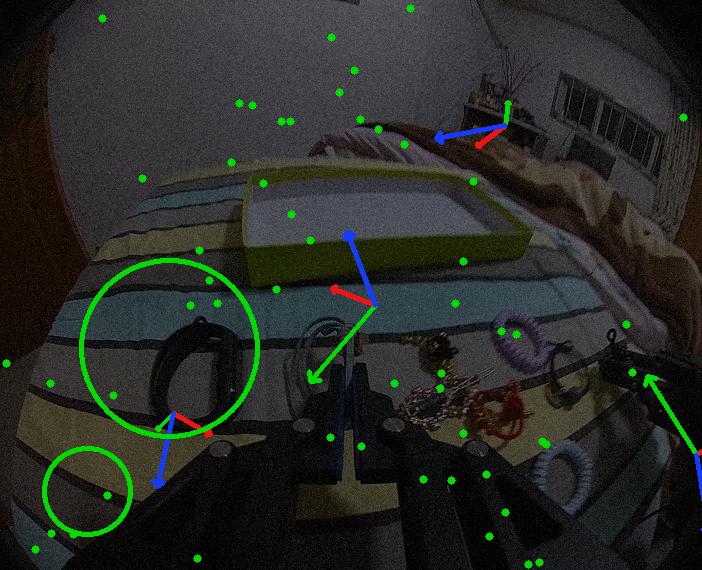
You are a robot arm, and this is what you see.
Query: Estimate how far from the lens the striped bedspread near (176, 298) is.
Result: 17.3 cm
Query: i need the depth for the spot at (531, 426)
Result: 12.6 cm
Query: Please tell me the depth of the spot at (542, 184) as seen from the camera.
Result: 57.4 cm
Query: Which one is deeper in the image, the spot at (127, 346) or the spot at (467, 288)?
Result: The spot at (467, 288)
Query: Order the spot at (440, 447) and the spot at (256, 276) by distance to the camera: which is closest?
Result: The spot at (440, 447)
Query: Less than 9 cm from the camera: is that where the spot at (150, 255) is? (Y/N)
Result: N
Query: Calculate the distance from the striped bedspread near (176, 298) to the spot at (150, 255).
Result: 8.0 cm
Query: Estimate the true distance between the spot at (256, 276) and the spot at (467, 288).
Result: 16.7 cm
